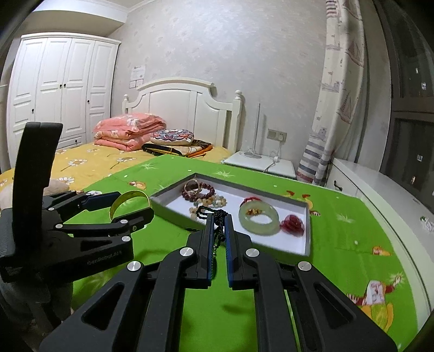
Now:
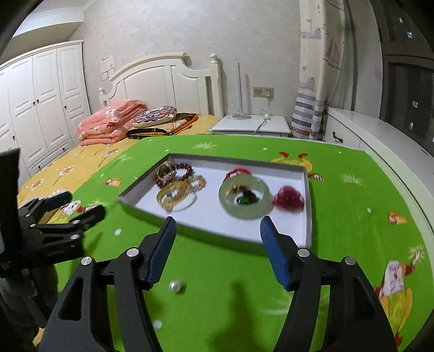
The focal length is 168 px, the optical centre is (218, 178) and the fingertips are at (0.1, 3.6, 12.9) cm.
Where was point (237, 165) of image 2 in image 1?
[253, 194]
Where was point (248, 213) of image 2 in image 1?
[260, 231]
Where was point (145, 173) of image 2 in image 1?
[174, 184]
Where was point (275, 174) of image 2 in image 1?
[283, 205]
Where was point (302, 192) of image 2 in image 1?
[303, 221]
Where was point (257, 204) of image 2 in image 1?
[267, 225]
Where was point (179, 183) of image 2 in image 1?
[205, 198]
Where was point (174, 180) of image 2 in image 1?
[199, 196]
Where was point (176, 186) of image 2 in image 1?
[201, 201]
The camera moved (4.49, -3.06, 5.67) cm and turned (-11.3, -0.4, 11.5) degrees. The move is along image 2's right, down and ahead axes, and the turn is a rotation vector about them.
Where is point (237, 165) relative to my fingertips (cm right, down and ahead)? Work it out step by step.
Match in image 1: (253, 194)
Lens distortion: small
Without the rotation = (253, 194) rotated by (11.3, 0.4, -11.5) degrees = (254, 153)
Shift in x = 254 - 237 = 17 px
Pixels from centre = 254 - 218 = 36 px
Depth = (focal length * move right - pixels from centre * move ahead) / shift = (168 * 4.49 - 36 * 5.67) / 17 = (754.32 - 204.12) / 17 = 550.2 / 17 = 32.4 cm
Right of the camera: about 3.8 cm
Down from the camera: about -2.6 cm
From the fingertips = (right, down, depth) - fingertips = (3.8, -2.6, 32.4) - (0.1, 3.6, 12.9) = (3.7, -6.2, 19.5) cm
Is that point where the fingertips would close? no
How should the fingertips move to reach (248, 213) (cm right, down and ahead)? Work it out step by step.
Match in image 1: (260, 231)
Lens distortion: small
Without the rotation = (260, 231) rotated by (11.3, 0.4, -11.5) degrees = (266, 187)
Shift in y = 187 - 213 = -26 px
Pixels from centre = 187 - 178 = 9 px
Depth = (focal length * move down - pixels from centre * move ahead) / shift = (168 * (-3.06) - 9 * 5.67) / (-26) = (-514.08 - 51.03) / (-26) = -565.11 / (-26) = 21.7 cm
Right of the camera = (x - centre x) * depth / focal length = (248 - 218) * 21.7 / 168 = 3.9 cm
Down from the camera = (y - centre y) * depth / focal length = (213 - 178) * 21.7 / 168 = 4.5 cm
From the fingertips = (right, down, depth) - fingertips = (3.9, 4.5, 21.7) - (0.1, 3.6, 12.9) = (3.8, 0.9, 8.8) cm
Is that point where the fingertips would close? no
